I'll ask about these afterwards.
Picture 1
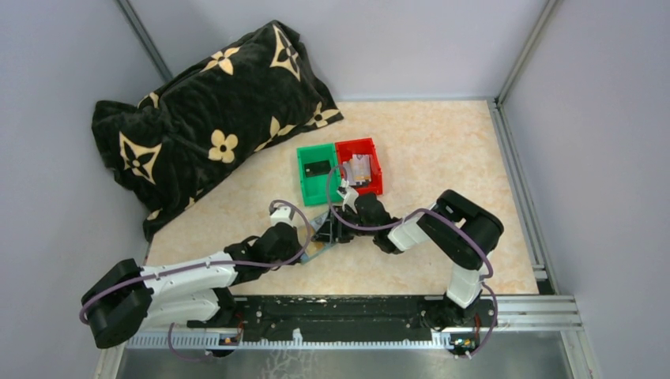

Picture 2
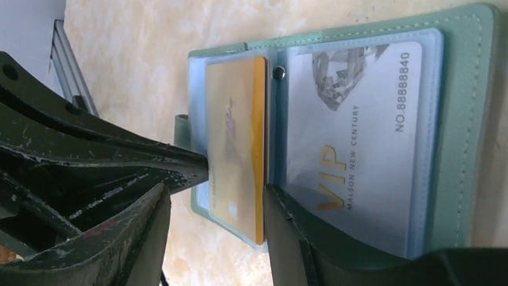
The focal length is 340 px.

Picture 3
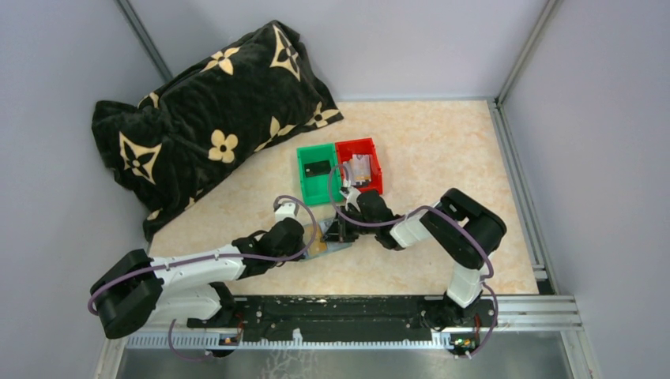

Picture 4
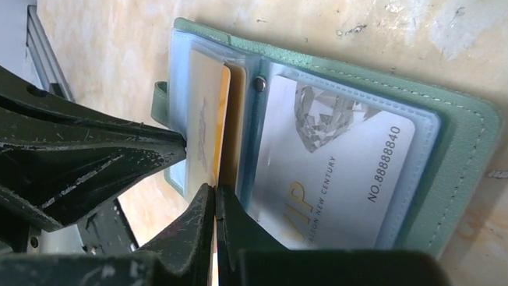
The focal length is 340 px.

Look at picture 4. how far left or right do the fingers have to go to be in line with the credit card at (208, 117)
0.4 cm to the left.

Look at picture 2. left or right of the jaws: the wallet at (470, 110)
Right.

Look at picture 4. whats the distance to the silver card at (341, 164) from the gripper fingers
5.8 cm.

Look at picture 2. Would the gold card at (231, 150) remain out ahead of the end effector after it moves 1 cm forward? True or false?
True.

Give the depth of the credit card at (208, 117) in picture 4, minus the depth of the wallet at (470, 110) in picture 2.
6.1 cm.

